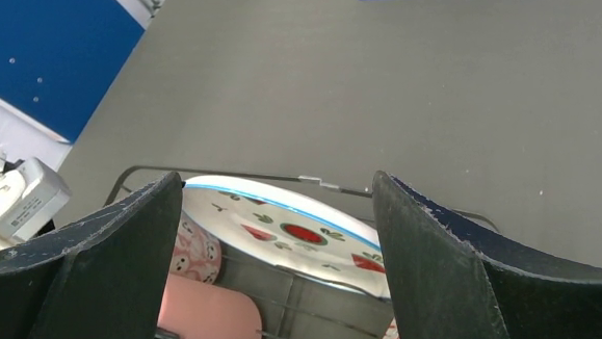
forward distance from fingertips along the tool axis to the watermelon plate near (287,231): 7.1 cm.
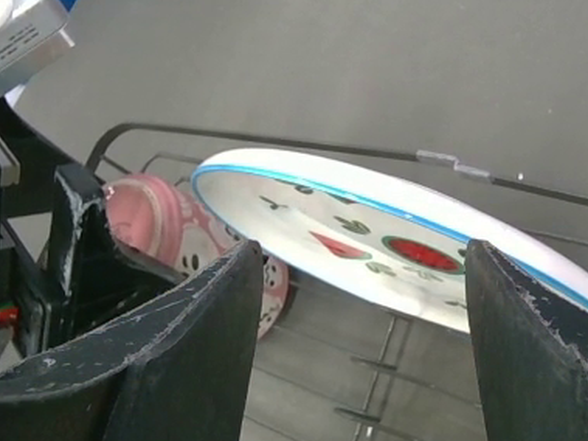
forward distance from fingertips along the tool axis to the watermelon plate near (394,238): 7.0 cm.
